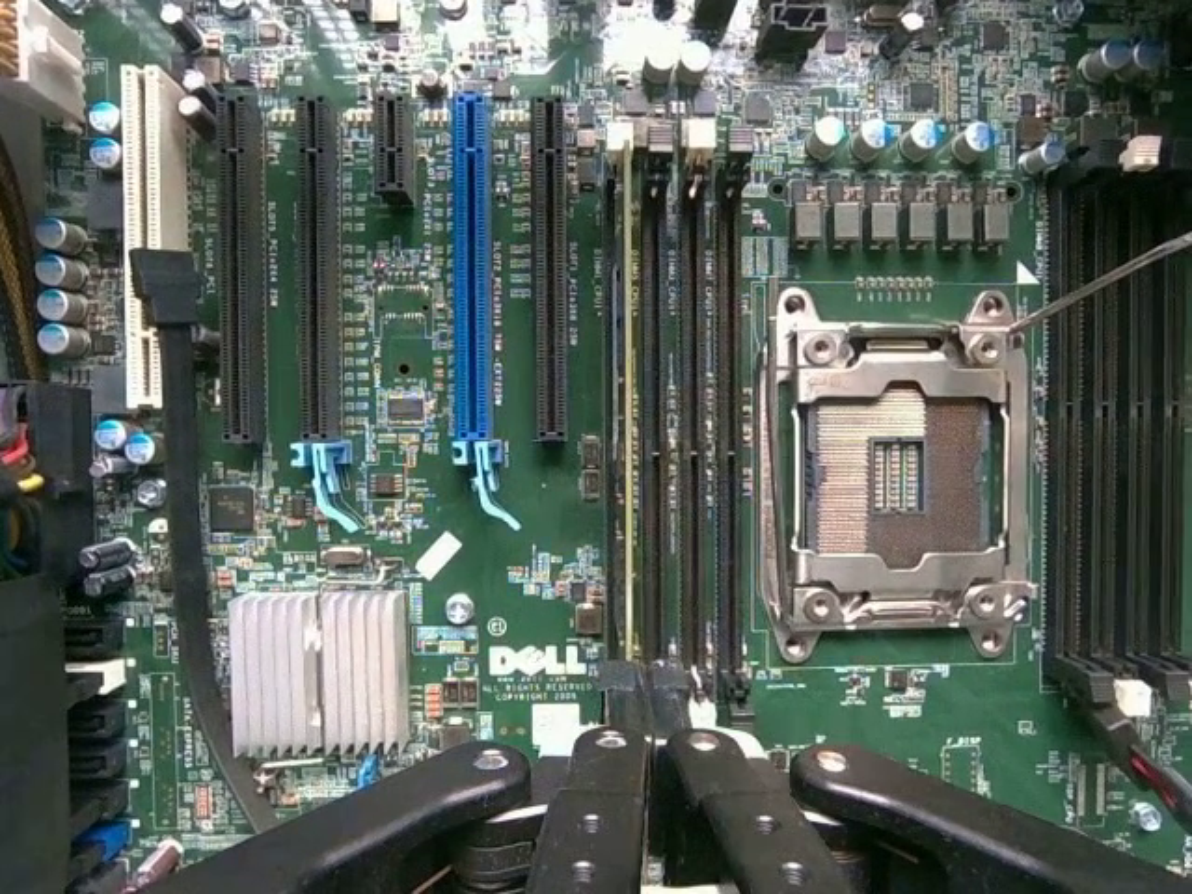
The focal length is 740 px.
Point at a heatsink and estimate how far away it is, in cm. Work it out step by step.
Location: (321, 680)
Endpoints: (232, 675), (405, 670)
Size in the image = √((405 − 232)² + (675 − 670)²) = 173 px
Physical size ≈ 4.4 cm
Depth = focal length × physical size ÷ size in the image = 740 × 4.4 ÷ 173 = 18.8 cm
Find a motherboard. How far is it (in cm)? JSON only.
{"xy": [721, 447], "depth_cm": 20.0}
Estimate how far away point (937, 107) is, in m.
0.203
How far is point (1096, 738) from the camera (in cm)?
20.9
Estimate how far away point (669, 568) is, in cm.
20.0
